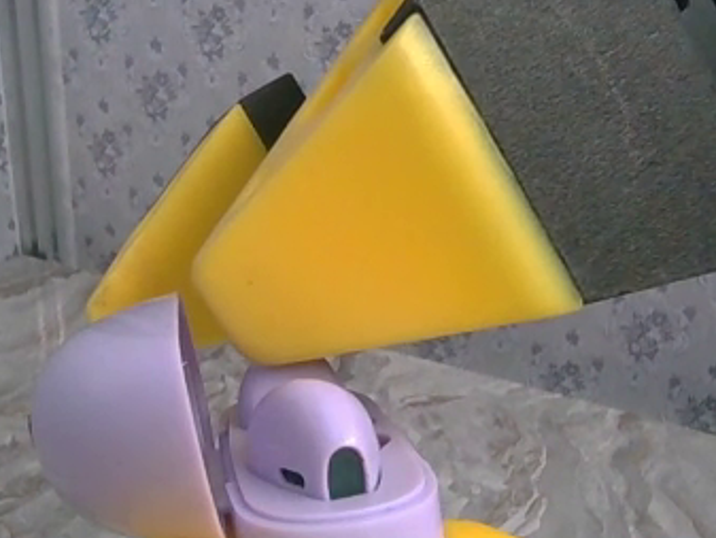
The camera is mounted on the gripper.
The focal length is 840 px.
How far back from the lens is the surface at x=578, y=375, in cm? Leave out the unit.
73.2
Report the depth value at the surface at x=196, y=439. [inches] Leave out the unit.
3.2
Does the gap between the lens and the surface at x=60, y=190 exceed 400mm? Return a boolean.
true
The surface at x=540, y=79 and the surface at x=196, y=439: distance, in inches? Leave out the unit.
2.0
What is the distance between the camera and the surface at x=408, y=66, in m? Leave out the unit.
0.082
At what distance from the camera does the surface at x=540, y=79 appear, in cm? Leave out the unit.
8.8
